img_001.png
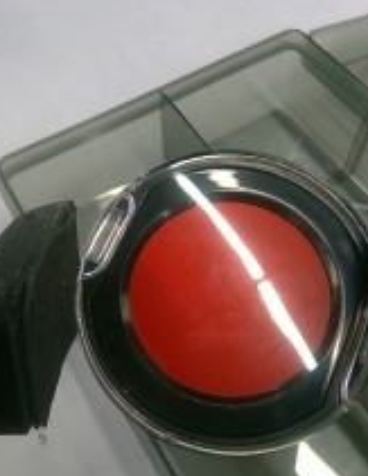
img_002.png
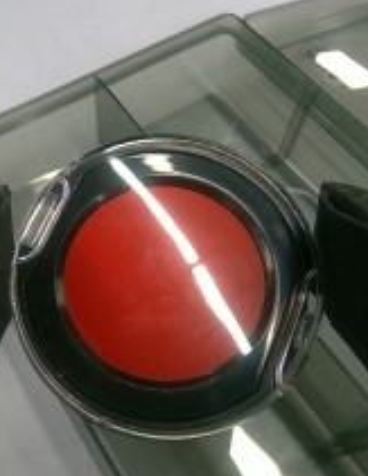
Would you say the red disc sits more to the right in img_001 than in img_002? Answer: yes
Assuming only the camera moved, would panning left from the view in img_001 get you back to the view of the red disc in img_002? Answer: no
